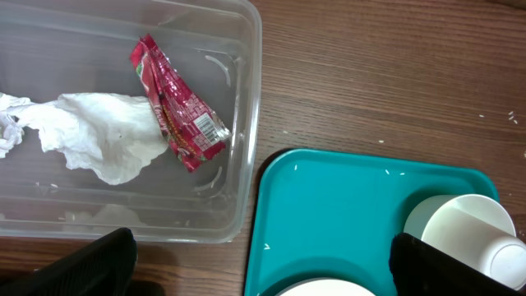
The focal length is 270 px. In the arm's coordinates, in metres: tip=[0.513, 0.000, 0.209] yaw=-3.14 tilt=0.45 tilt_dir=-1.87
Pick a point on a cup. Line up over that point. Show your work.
Cup: pixel (461, 223)
Going straight down, the gripper lands at: (241, 189)
Gap right in the image ≈ 0.238 m
Gap up in the image ≈ -0.048 m
Image right, in the arm's axes = (cos(yaw), sin(yaw)) = (cos(-3.14), sin(-3.14)) = (-1.000, -0.002)
Image up, in the arm's axes = (-sin(yaw), cos(yaw)) = (0.002, -1.000)
Move = gap right × image right + gap up × image up = 0.238 × (-1.000, -0.002) + (-0.048) × (0.002, -1.000) = (-0.238, 0.048) m
Goal = tip + move = (0.513, 0.000) + (-0.238, 0.048) = (0.275, 0.048) m
Distance to move = √((-0.238)² + 0.048²) = 0.243 m
Lined up to begin with (within 0.02 m)? 0.243 ≥ 0.02, so no
